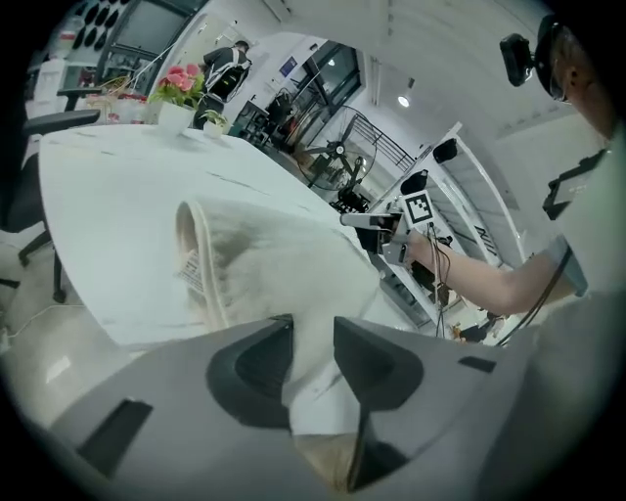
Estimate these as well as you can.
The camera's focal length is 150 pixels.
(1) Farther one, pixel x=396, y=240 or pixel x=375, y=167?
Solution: pixel x=375, y=167
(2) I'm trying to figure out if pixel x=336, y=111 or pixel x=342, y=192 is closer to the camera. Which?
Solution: pixel x=342, y=192
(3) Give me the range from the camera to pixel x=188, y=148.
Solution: ~22 centimeters
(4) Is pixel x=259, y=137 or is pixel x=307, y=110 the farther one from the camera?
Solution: pixel x=307, y=110
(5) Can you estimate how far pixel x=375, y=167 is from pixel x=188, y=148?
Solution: ~733 centimeters
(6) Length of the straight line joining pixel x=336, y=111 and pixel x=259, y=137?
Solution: ~409 centimeters
